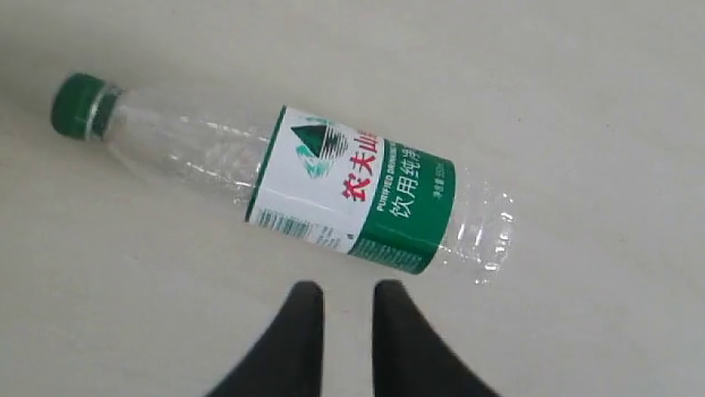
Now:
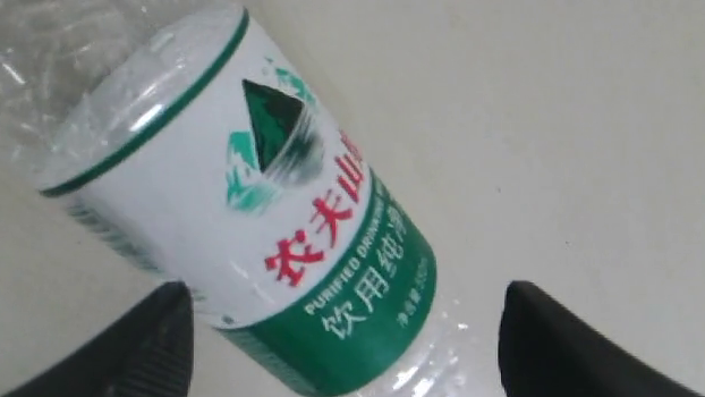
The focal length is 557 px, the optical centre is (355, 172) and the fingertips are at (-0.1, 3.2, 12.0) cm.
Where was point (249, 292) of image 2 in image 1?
[348, 214]
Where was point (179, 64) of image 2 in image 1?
[261, 138]
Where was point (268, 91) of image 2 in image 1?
[304, 127]
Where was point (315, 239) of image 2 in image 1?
[360, 175]
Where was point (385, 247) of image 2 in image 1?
[405, 165]
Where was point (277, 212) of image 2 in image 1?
[334, 170]
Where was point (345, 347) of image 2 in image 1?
[413, 221]
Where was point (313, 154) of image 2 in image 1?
[340, 141]
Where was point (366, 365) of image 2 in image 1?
[434, 227]
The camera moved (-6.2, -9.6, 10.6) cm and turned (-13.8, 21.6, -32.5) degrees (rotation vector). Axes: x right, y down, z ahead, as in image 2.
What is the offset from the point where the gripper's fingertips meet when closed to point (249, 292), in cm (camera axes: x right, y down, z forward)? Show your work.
Match in image 1: (348, 214)
Lens distortion: small
With the camera's turn undone = (348, 214) rotated by (13.8, -21.6, 32.5) degrees = (151, 8)
Disparity in y = 8 - 292 = -284 px
Pixels from centre = 8 - 172 = -164 px
Depth = (focal length * move down - pixels from centre * move ahead) / disparity = (557 * (-9.6) - (-164) * 10.6) / (-284) = (-5347.2 - (-1738.4)) / (-284) = -3608.8 / (-284) = 12.7 cm
Right of the camera = (x - centre x) * depth / focal length = (249 - 355) * 12.7 / 557 = -2.4 cm
Down from the camera = (y - centre y) * depth / focal length = (292 - 172) * 12.7 / 557 = 2.7 cm
Offset = (right, down, depth) - fingertips = (-2.4, 2.7, 12.7) - (-0.1, 3.2, 12.0) = (-2.3, -0.5, 0.7) cm
Between the fingers? maybe
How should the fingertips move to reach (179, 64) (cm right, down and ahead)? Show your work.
Match in image 1: (261, 138)
Lens distortion: small
With the camera's turn undone = (261, 138) rotated by (13.8, -21.6, 32.5) degrees = (102, -133)
Disparity in y = -133 - 64 = -197 px
Pixels from centre = -133 - 172 = -305 px
Depth = (focal length * move down - pixels from centre * move ahead) / disparity = (557 * (-9.6) - (-305) * 10.6) / (-197) = (-5347.2 - (-3233)) / (-197) = -2114.2 / (-197) = 10.7 cm
Right of the camera = (x - centre x) * depth / focal length = (179 - 355) * 10.7 / 557 = -3.4 cm
Down from the camera = (y - centre y) * depth / focal length = (64 - 172) * 10.7 / 557 = -2.1 cm
Offset = (right, down, depth) - fingertips = (-3.4, -2.1, 10.7) - (-0.1, 3.2, 12.0) = (-3.3, -5.3, -1.3) cm
Between the fingers? no
